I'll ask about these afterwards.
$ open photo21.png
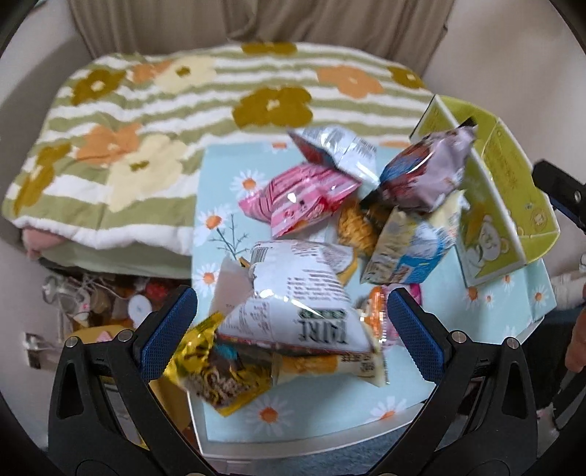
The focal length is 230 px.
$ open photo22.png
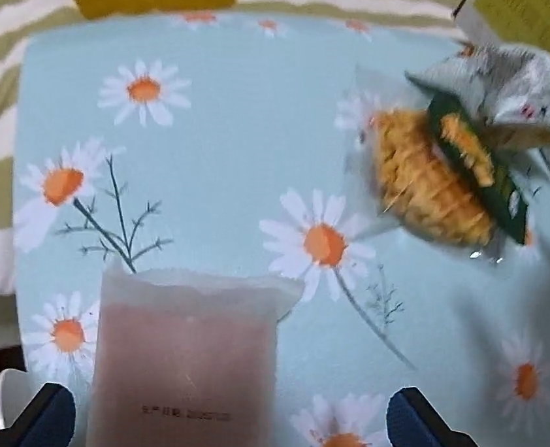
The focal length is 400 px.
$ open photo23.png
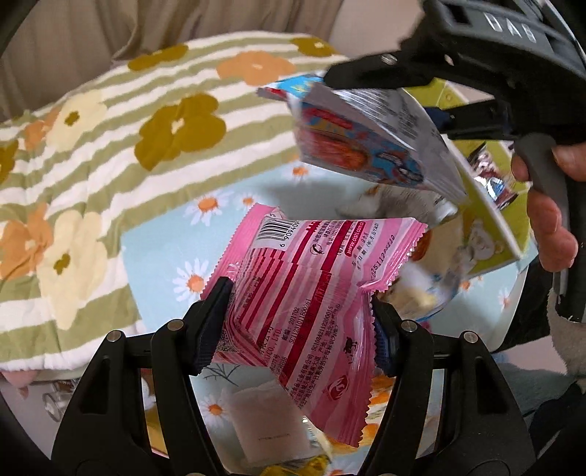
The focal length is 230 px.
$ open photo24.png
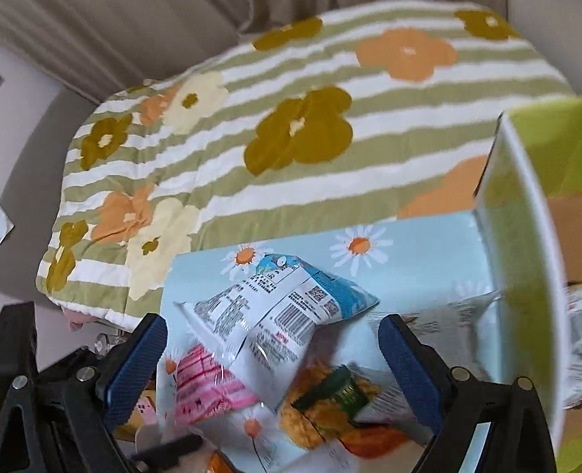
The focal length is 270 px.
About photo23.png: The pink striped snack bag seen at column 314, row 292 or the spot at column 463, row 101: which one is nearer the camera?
the pink striped snack bag seen at column 314, row 292

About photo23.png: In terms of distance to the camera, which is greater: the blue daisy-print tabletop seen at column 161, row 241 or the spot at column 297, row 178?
the spot at column 297, row 178

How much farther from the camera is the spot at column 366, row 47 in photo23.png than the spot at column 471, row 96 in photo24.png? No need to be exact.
443 mm

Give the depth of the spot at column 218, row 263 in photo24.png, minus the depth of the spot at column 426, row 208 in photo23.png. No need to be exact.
100 mm

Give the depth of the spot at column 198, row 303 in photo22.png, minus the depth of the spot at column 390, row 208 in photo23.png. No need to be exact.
-90 mm

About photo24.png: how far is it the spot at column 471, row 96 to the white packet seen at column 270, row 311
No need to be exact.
638 mm

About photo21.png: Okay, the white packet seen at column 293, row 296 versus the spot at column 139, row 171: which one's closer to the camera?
the white packet seen at column 293, row 296

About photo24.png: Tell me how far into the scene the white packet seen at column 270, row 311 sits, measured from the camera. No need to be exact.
173 mm

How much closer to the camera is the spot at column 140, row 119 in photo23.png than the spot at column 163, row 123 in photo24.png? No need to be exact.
350 mm

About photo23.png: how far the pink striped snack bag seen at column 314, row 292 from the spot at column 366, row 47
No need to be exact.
1332 mm

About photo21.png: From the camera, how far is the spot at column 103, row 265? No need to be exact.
544 mm

